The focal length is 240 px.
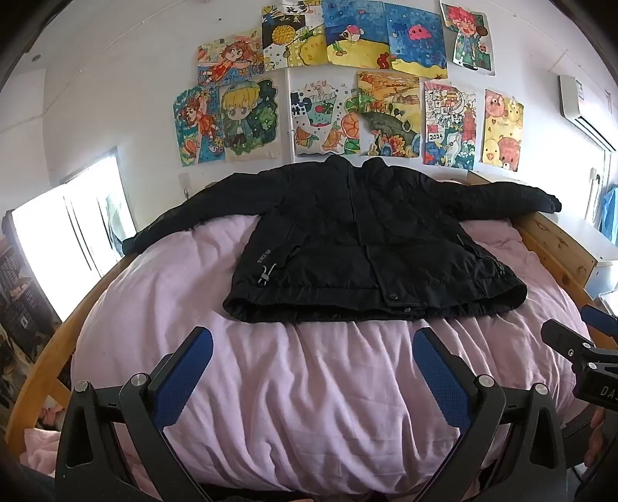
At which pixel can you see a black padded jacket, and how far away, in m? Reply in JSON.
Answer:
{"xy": [367, 247], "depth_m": 0.439}

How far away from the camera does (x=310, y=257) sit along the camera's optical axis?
371 mm

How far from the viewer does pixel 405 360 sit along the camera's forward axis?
9.81 inches

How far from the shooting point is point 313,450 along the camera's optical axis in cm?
18.1

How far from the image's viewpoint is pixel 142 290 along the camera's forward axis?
300mm

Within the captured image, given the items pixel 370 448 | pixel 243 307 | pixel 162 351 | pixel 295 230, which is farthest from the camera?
pixel 295 230

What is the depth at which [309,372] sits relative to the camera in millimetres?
242

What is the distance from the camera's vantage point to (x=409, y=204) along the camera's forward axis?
62.5 centimetres

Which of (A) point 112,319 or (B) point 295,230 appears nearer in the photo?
(A) point 112,319

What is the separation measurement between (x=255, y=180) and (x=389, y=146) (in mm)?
564

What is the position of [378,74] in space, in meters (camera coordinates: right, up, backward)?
(0.259, 0.705, -0.679)

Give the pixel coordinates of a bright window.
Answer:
(66, 239)

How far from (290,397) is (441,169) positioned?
1011mm

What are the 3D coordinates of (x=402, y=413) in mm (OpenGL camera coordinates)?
(97, -159, -201)

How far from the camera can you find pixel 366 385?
0.227 metres

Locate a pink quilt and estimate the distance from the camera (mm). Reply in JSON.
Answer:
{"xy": [309, 386], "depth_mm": 229}

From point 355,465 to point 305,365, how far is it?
0.418 feet

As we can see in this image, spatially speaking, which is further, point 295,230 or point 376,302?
point 295,230

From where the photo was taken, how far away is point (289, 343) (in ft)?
0.895

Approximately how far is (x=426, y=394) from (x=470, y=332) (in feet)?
0.412
